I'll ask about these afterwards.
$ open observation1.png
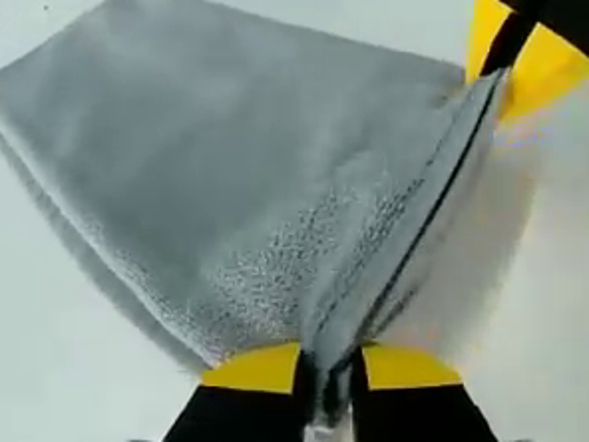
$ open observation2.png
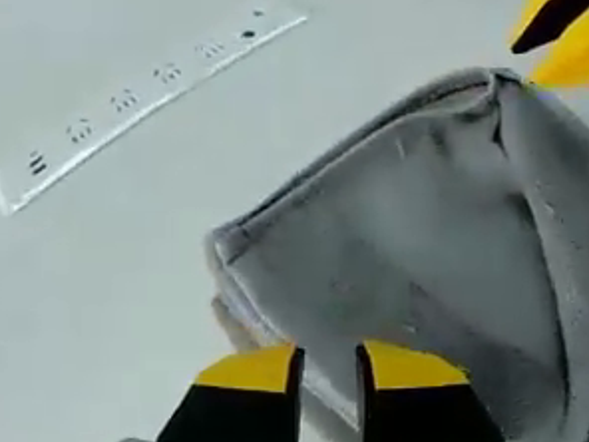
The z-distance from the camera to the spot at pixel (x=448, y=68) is 28.4 cm.
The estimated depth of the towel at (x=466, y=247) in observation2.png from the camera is 17.3 cm.
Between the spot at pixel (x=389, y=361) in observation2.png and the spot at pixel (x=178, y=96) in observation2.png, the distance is 25.4 cm.
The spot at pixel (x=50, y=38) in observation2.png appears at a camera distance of 36.5 cm.
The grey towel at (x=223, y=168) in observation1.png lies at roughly 19.1 cm from the camera.
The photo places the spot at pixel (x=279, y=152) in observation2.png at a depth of 25.7 cm.
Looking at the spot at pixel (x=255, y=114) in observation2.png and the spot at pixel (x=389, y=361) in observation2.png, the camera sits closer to the spot at pixel (x=389, y=361) in observation2.png.
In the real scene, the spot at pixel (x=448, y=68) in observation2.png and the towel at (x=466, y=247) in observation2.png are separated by 17.2 cm, point to point.
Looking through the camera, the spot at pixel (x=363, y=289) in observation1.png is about 12.5 cm away.
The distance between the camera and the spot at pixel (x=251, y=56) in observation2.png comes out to 30.9 cm.
